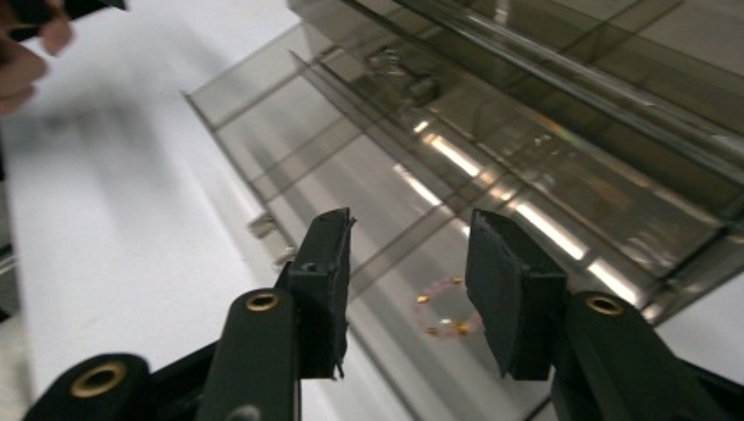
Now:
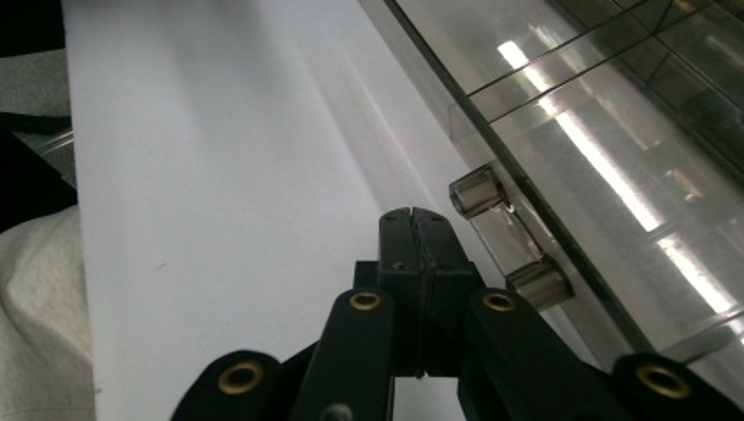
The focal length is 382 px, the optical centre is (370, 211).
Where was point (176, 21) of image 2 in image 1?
[98, 155]
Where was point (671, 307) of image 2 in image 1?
[406, 276]
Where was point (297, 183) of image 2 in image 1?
[187, 248]
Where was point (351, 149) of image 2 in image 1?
[223, 221]
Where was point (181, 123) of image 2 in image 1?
[104, 224]
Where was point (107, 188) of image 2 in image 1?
[47, 278]
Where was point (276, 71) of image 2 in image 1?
[172, 178]
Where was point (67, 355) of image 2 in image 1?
out of view
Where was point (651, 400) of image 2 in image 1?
on the gripper
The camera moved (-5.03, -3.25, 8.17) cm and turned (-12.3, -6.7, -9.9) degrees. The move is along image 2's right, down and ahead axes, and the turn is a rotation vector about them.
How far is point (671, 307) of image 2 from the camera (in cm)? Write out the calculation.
Match in image 1: (406, 276)
Lens distortion: small
Corrected for the turn = (406, 276) rotated by (12.3, 6.7, 9.9) degrees = (446, 203)
Shift in x = 446 − 671 = -225 px
Pixels from centre = 446 − 370 = 76 px
Depth = (focal length × move right − pixels from centre × move ahead) ÷ shift = (382 × (-5.03) − 76 × 8.17) ÷ (-225) = (-1921.46 − 620.92) ÷ (-225) = -2542.38 ÷ (-225) = 11.3 cm
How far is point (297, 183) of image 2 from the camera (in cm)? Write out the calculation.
Match in image 1: (187, 248)
Lens distortion: small
Corrected for the turn = (187, 248) rotated by (12.3, 6.7, 9.9) degrees = (241, 139)
Shift in x = 241 − 297 = -56 px
Pixels from centre = 241 − 370 = -129 px
Depth = (focal length × move right − pixels from centre × move ahead) ÷ shift = (382 × (-5.03) − (-129) × 8.17) ÷ (-56) = (-1921.46 − (-1053.93)) ÷ (-56) = -867.53 ÷ (-56) = 15.5 cm
